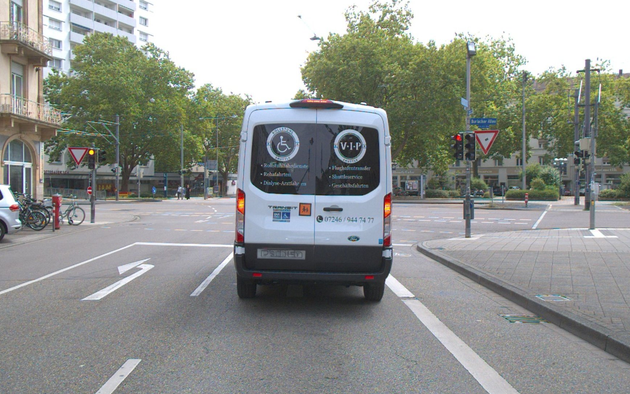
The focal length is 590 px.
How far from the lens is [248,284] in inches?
288

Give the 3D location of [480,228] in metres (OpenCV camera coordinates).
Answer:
(6.32, 1.13, 22.54)

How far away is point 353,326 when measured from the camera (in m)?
6.64

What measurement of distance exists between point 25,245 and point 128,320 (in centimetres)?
1155

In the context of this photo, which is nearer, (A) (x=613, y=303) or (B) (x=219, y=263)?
(A) (x=613, y=303)

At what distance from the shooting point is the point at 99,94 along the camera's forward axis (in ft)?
260

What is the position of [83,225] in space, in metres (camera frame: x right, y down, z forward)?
(-9.40, 1.10, 23.80)

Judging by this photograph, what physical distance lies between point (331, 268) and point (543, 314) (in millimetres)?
2774

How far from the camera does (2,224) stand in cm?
1647

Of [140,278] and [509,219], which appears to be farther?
[509,219]

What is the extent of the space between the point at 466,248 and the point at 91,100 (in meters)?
71.2

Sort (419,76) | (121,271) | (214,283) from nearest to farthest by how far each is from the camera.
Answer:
1. (214,283)
2. (121,271)
3. (419,76)

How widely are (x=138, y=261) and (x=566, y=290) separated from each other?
27.4 ft

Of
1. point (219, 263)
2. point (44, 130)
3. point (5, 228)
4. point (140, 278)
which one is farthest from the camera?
point (44, 130)

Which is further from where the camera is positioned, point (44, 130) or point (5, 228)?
point (44, 130)

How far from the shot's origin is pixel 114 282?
31.6 feet

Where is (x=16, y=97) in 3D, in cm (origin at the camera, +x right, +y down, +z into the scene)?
(-1441, -457, 2829)

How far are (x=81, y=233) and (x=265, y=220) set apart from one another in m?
15.3

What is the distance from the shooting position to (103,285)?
9338 millimetres

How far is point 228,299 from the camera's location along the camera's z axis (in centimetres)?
798

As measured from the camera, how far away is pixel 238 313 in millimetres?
7027

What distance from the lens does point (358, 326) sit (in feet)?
21.7

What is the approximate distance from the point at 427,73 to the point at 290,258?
52.8m
